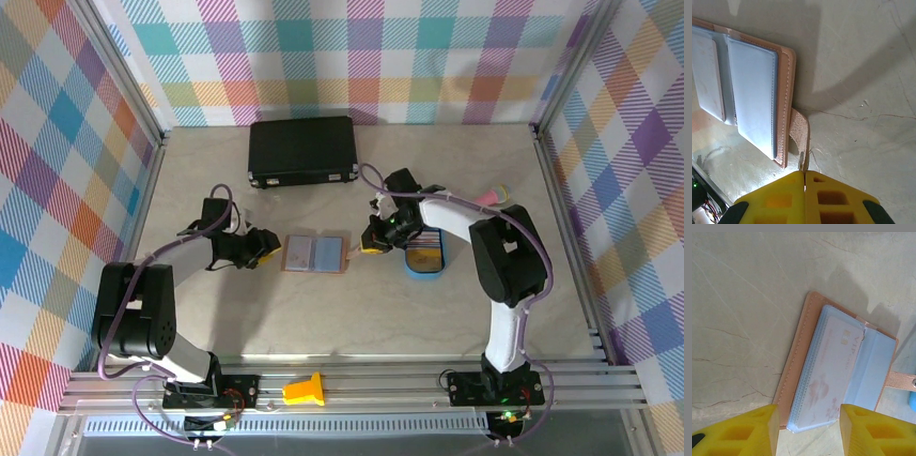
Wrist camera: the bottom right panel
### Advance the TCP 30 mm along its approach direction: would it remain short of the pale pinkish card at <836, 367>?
yep

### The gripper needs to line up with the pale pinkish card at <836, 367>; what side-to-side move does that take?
right: 23 mm

